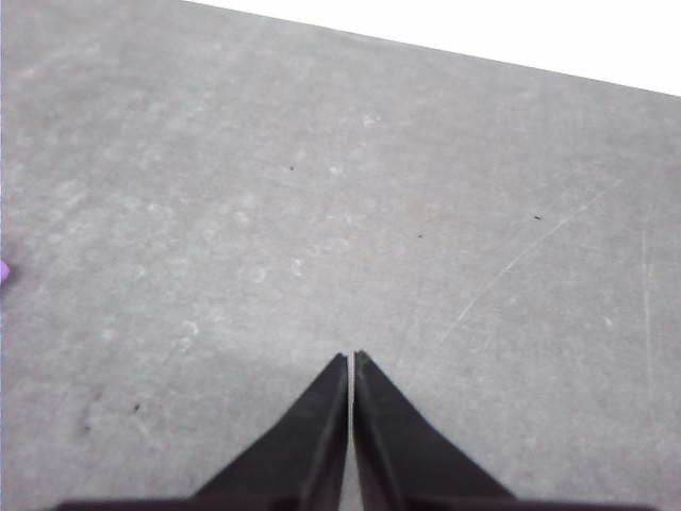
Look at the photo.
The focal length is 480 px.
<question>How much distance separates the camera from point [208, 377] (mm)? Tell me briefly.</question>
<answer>The z-distance from the camera to point [208, 377] is 297 mm.</answer>
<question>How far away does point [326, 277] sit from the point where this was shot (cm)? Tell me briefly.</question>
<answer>Point [326, 277] appears at a camera distance of 36.0 cm.</answer>
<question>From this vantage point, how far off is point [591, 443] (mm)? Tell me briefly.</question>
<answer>Point [591, 443] lies at roughly 297 mm from the camera.</answer>
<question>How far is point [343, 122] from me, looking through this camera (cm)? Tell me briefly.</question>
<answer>In this image, the depth of point [343, 122] is roughly 49.6 cm.</answer>
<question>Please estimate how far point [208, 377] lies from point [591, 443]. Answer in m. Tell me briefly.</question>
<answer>The straight-line distance between point [208, 377] and point [591, 443] is 0.239 m.</answer>
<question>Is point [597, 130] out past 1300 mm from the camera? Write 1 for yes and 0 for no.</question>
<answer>0</answer>
